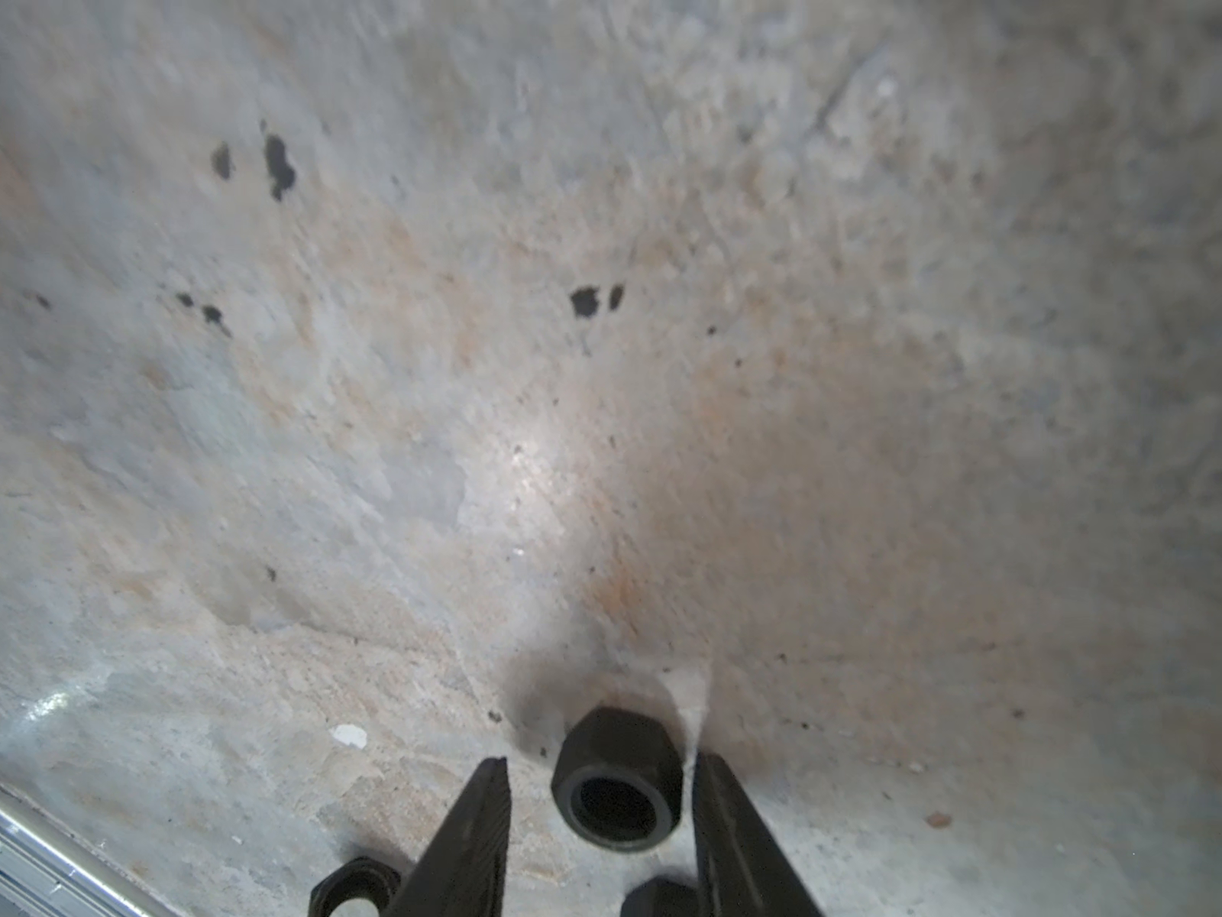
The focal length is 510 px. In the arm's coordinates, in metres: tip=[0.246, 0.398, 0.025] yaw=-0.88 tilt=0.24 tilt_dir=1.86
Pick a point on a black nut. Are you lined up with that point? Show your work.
Black nut: at (617, 775)
Where the gripper would land: (594, 787)
Gap right in the image ≈ 0.004 m
Gap up in the image ≈ 0.008 m
Image right, in the arm's axes = (cos(yaw), sin(yaw)) = (cos(-0.88), sin(-0.88)) = (0.637, -0.771)
Image up, in the arm's axes = (-sin(yaw), cos(yaw)) = (0.771, 0.637)
Move = gap right × image right + gap up × image up = 0.004 × (0.637, -0.771) + 0.008 × (0.771, 0.637) = (0.009, 0.002) m
Goal = tip + move = (0.246, 0.398) + (0.009, 0.002) = (0.255, 0.400) m
Length of the move = √(0.009² + 0.002²) = 0.009 m
Lined up (within 0.02 m)? 0.009 < 0.02, so yes
